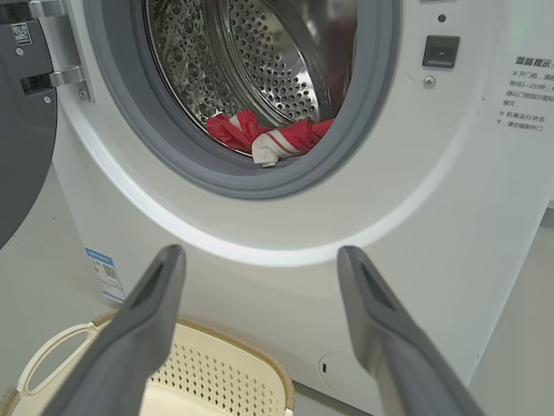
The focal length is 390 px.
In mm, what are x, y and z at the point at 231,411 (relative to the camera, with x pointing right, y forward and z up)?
(-56, 474, -253)

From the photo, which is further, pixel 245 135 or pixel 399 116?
pixel 245 135

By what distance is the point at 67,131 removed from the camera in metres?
0.452

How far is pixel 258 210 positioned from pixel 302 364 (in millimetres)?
209

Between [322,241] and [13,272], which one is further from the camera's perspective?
[13,272]

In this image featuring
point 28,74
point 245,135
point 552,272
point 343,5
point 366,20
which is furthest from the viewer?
point 552,272

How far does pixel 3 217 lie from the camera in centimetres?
37.7

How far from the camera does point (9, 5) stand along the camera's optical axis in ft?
1.120

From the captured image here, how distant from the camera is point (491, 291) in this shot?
1.059 feet

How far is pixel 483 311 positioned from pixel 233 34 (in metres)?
0.579

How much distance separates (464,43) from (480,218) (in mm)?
122

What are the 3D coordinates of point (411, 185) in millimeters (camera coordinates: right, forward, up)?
(107, 322, 17)

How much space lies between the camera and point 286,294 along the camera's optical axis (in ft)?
1.399

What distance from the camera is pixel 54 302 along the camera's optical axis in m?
0.661

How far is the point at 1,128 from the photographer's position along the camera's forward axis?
1.157ft

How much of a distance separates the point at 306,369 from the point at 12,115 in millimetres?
430

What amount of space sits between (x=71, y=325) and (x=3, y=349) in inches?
4.15

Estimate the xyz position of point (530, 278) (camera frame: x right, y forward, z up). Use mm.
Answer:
(458, 731, -128)

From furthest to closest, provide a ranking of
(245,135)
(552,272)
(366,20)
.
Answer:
(552,272) → (245,135) → (366,20)

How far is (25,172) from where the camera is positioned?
1.262 ft

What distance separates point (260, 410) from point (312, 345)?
9.7cm

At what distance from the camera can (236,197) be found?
410 mm

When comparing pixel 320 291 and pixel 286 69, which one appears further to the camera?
pixel 286 69
